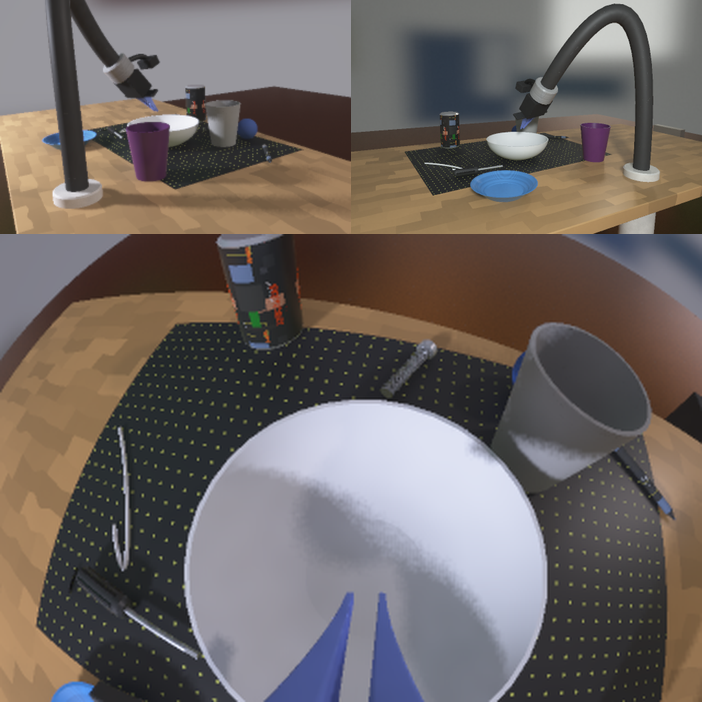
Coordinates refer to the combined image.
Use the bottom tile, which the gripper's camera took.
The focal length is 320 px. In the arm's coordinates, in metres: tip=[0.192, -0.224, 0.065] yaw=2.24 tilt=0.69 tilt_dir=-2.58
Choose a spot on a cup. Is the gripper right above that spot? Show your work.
Cup: pixel (553, 424)
Spot straight below the gripper: (364, 607)
Offset right in the image ~ 0.099 m
Offset up in the image ~ 0.089 m
Image right, in the arm's axes = (cos(yaw), sin(yaw)) = (cos(2.24), sin(2.24)) = (-0.620, 0.784)
Image up, in the arm's axes = (-sin(yaw), cos(yaw)) = (-0.784, -0.620)
Move = offset right * image right + offset up * image up = 0.099 * (-0.620, 0.784) + 0.089 * (-0.784, -0.620) = (-0.131, 0.022) m
Target = tip + move = (0.192, -0.224) + (-0.131, 0.022) = (0.061, -0.202) m
Distance to move = sqrt((-0.131)**2 + 0.022**2) = 0.133 m
Lined up (within 0.02 m)? 0.133 >= 0.02, so no
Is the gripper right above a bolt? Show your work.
Bolt: pixel (410, 368)
Spot straight below the gripper: (364, 607)
Offset right in the image ~ 0.030 m
Offset up in the image ~ 0.196 m
Image right, in the arm's axes = (cos(yaw), sin(yaw)) = (cos(2.24), sin(2.24)) = (-0.620, 0.784)
Image up, in the arm's axes = (-sin(yaw), cos(yaw)) = (-0.784, -0.620)
Move = offset right * image right + offset up * image up = 0.030 * (-0.620, 0.784) + 0.196 * (-0.784, -0.620) = (-0.172, -0.098) m
Target = tip + move = (0.192, -0.224) + (-0.172, -0.098) = (0.020, -0.322) m
Distance to move = sqrt((-0.172)**2 + (-0.098)**2) = 0.198 m
Lined up (within 0.02 m)? 0.198 >= 0.02, so no
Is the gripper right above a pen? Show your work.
Pen: pixel (643, 481)
Spot straight below the gripper: (364, 607)
Offset right in the image ~ 0.273 m
Offset up in the image ~ 0.103 m
Image right, in the arm's axes = (cos(yaw), sin(yaw)) = (cos(2.24), sin(2.24)) = (-0.620, 0.784)
Image up, in the arm's axes = (-sin(yaw), cos(yaw)) = (-0.784, -0.620)
Move = offset right * image right + offset up * image up = 0.273 * (-0.620, 0.784) + 0.103 * (-0.784, -0.620) = (-0.250, 0.150) m
Target = tip + move = (0.192, -0.224) + (-0.250, 0.150) = (-0.058, -0.074) m
Distance to move = sqrt((-0.250)**2 + 0.150**2) = 0.292 m
Lined up (within 0.02 m)? 0.292 >= 0.02, so no
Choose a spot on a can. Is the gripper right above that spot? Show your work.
Can: pixel (262, 281)
Spot straight below the gripper: (364, 607)
Offset right in the image ~ -0.100 m
Offset up in the image ~ 0.230 m
Image right, in the arm's axes = (cos(yaw), sin(yaw)) = (cos(2.24), sin(2.24)) = (-0.620, 0.784)
Image up, in the arm's axes = (-sin(yaw), cos(yaw)) = (-0.784, -0.620)
Move = offset right * image right + offset up * image up = -0.100 * (-0.620, 0.784) + 0.230 * (-0.784, -0.620) = (-0.118, -0.221) m
Target = tip + move = (0.192, -0.224) + (-0.118, -0.221) = (0.074, -0.445) m
Distance to move = sqrt((-0.118)**2 + (-0.221)**2) = 0.251 m
Lined up (within 0.02 m)? 0.251 >= 0.02, so no
